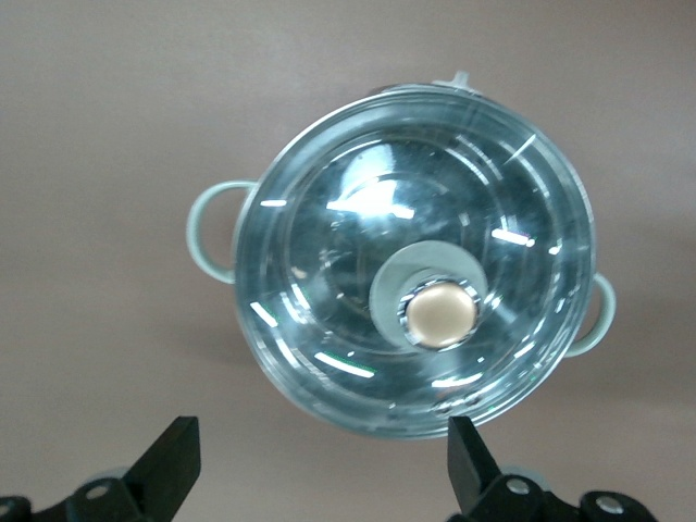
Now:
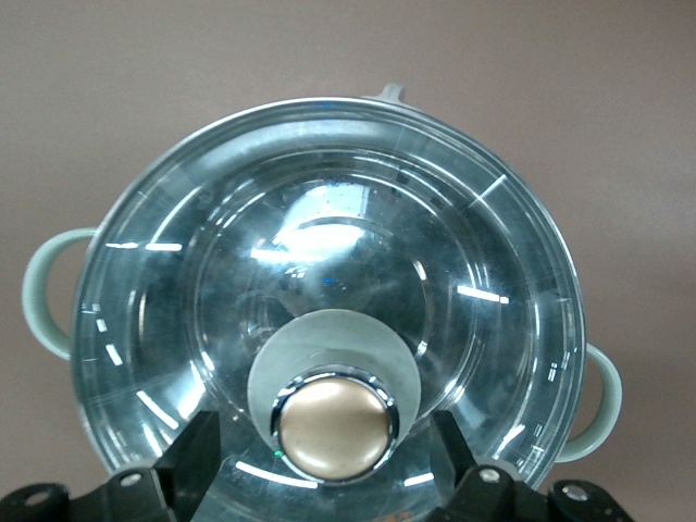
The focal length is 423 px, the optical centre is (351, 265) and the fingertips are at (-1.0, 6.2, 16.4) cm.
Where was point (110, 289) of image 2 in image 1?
[260, 225]
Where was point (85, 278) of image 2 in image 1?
[247, 216]
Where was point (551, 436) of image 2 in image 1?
[566, 333]
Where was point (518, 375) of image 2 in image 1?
[541, 291]
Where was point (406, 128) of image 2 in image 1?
[470, 109]
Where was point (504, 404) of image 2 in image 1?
[531, 313]
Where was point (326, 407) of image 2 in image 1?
[439, 300]
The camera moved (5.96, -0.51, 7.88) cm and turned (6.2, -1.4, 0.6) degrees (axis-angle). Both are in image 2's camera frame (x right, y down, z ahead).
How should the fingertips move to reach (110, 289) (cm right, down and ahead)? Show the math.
Same point in image 1: (260, 225)
Lens distortion: small
Corrected for the turn = (260, 225) rotated by (-6.2, 1.4, -0.6) degrees = (271, 272)
Disparity in x = 271 − 110 = 161 px
Pixels from centre = 271 − 351 = -80 px
Depth = (focal length × move right − pixels from centre × move ahead) ÷ disparity = (423 × 5.96 − (-80) × 7.88) ÷ 161 = (2521.08 − (-630.4)) ÷ 161 = 3151.48 ÷ 161 = 19.6 cm
Right of the camera = (x − centre x) × depth ÷ focal length = (110 − 351) × 19.6 ÷ 423 = -11.2 cm
Down from the camera = (y − centre y) × depth ÷ focal length = (289 − 265) × 19.6 ÷ 423 = 1.1 cm
From the fingertips = (right, down, depth) − fingertips = (-11.2, 1.1, 19.6) − (-1.0, 6.2, 16.4) = (-10.2, -5.1, 3.2) cm
Would closing now pinch that exact spot? no
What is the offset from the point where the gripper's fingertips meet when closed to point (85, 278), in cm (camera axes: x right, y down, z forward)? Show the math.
Same point in image 1: (247, 216)
Lens distortion: small
Corrected for the turn = (247, 216) rotated by (-6.2, 1.4, -0.6) degrees = (258, 263)
Disparity in x = 258 − 85 = 173 px
Pixels from centre = 258 − 351 = -93 px
Depth = (focal length × move right − pixels from centre × move ahead) ÷ disparity = (423 × 5.96 − (-93) × 7.88) ÷ 173 = (2521.08 − (-732.84)) ÷ 173 = 3253.92 ÷ 173 = 18.8 cm
Right of the camera ≈ -12.0 cm
Down from the camera ≈ 0.6 cm
From the fingertips = (right, down, depth) − fingertips = (-12.0, 0.6, 18.8) − (-1.0, 6.2, 16.4) = (-11.0, -5.6, 2.4) cm
Would closing now pinch that exact spot? no
